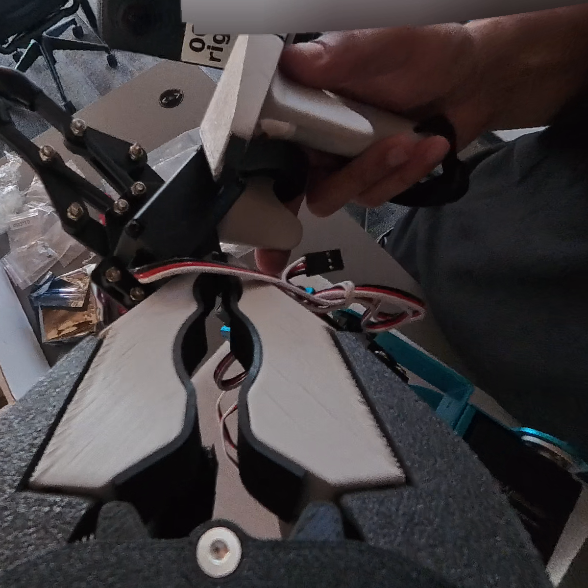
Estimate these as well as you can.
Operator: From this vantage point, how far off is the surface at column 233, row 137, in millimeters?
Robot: About 112mm
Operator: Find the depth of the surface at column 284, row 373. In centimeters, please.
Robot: About 8.6cm
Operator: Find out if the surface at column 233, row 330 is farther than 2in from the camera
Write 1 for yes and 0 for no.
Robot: 1
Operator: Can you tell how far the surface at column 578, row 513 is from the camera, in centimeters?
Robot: About 35.0cm
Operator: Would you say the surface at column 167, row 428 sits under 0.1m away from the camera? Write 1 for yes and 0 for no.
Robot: 1
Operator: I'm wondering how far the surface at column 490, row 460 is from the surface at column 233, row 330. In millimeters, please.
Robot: About 123mm
